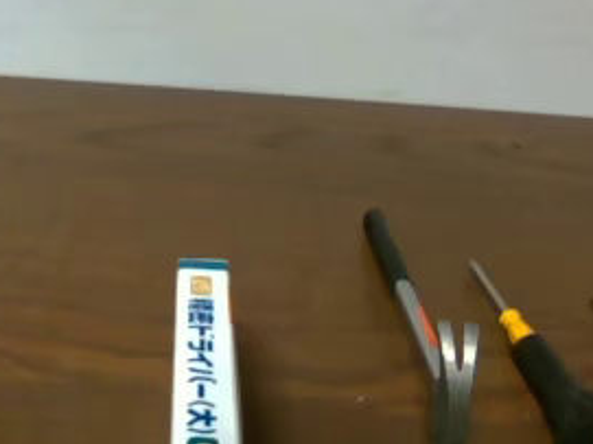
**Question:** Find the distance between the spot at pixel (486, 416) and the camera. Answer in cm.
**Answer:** It's roughly 33.2 centimeters from the lens.

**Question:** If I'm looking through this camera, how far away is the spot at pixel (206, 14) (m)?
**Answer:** It's 0.576 meters away.

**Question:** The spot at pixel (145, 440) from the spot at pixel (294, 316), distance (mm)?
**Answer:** Close to 108 millimeters.

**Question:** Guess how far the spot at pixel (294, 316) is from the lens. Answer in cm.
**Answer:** 37.3 centimeters or so.

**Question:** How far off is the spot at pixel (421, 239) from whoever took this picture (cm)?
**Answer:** Close to 44.6 centimeters.

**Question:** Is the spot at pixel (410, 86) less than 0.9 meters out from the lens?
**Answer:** yes

